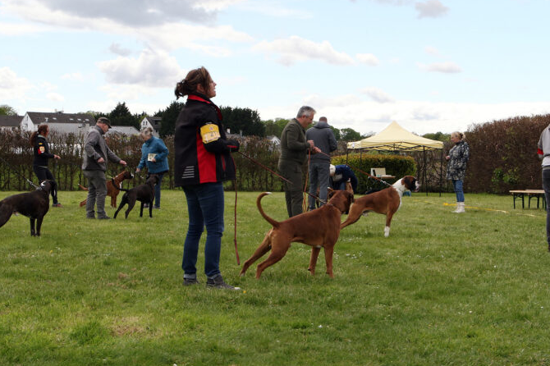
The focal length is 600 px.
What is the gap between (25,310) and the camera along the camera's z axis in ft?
16.2

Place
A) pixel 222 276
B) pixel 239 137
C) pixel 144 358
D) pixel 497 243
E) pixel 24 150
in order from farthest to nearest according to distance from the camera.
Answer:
pixel 239 137 > pixel 24 150 > pixel 497 243 > pixel 222 276 > pixel 144 358

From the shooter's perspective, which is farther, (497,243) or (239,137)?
(239,137)

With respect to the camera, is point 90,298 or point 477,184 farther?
point 477,184

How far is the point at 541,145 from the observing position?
7527mm

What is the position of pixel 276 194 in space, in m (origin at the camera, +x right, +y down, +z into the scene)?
(0.05, 0.34, 18.48)

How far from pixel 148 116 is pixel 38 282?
2494 inches

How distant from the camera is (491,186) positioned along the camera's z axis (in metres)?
19.8

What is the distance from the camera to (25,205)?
8.30 meters

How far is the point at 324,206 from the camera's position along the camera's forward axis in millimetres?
6101

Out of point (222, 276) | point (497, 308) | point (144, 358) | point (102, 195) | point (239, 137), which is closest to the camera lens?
point (144, 358)

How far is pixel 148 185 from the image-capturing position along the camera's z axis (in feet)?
35.7

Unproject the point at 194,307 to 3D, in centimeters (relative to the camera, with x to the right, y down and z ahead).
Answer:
(-65, 101, 497)

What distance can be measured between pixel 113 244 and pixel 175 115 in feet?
172

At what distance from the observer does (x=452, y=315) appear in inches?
188

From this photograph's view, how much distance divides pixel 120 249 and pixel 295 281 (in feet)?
8.67

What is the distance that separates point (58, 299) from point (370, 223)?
6.28 metres

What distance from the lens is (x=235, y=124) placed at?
194 feet

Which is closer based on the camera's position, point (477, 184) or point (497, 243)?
point (497, 243)

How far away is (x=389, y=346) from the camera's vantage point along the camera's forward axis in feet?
13.4

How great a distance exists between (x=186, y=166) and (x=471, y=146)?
16.9 meters

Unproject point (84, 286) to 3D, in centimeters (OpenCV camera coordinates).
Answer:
(-176, 96, 572)

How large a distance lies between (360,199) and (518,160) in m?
11.6
